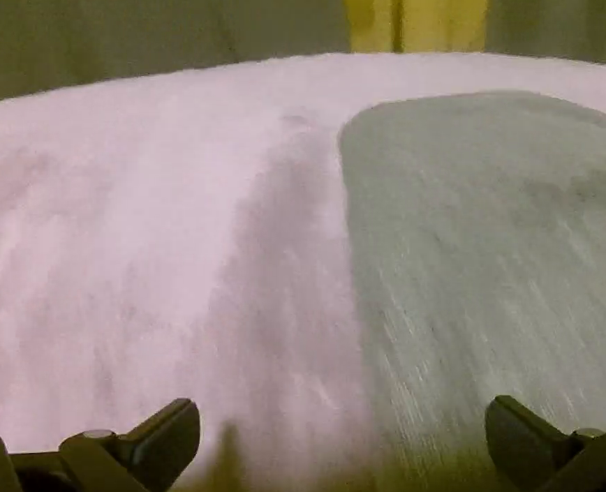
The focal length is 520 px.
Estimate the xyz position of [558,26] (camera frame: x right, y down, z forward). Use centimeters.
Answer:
(53.2, -48.1, 95.7)

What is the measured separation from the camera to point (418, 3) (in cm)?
95.2

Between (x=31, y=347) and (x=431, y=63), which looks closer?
(x=31, y=347)

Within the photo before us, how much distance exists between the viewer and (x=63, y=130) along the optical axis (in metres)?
0.399

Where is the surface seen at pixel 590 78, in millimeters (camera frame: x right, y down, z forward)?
(233, -142, 370)

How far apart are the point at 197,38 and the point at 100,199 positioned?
2.747 ft

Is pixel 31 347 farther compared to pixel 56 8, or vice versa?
pixel 56 8

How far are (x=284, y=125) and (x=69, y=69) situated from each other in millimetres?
965

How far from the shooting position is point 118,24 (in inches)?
39.54

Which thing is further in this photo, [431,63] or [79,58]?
[79,58]

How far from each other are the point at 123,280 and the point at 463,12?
964 mm

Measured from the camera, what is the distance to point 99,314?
23.0 centimetres

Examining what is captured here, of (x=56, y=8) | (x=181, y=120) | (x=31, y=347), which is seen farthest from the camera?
(x=56, y=8)

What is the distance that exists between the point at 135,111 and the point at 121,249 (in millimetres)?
177

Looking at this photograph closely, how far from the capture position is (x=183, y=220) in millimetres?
282

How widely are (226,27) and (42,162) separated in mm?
762

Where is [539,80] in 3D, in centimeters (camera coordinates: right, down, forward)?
(18.5, -13.5, 37.3)

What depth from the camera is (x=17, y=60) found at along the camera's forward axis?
1051 millimetres

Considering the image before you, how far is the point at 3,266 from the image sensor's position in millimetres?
272

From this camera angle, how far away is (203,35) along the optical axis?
1034 millimetres

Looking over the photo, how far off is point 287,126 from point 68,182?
0.509 ft

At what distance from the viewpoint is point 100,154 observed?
14.08 inches

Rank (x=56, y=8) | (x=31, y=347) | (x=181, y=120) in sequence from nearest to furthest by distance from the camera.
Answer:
(x=31, y=347) < (x=181, y=120) < (x=56, y=8)
